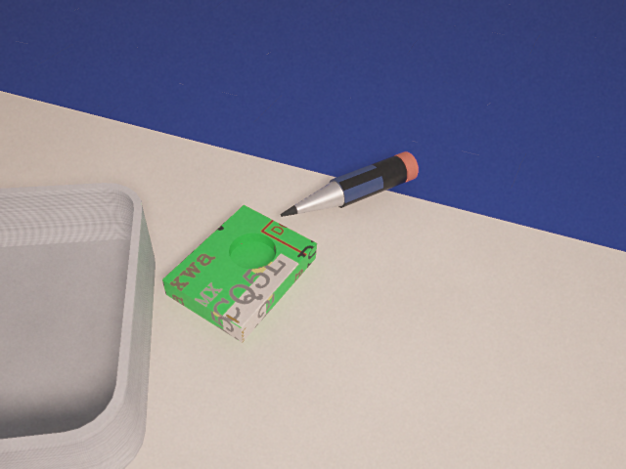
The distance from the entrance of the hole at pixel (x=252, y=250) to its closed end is 0.7 centimetres.
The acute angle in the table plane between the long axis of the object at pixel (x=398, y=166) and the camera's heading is 55 deg.
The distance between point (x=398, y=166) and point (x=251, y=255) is 10.4 centimetres.
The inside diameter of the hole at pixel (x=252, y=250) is 2.4 centimetres.
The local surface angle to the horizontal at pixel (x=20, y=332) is 0 deg.
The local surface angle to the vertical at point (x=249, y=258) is 90 deg.
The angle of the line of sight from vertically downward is 42 deg.
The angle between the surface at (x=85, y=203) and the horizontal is 90 deg.
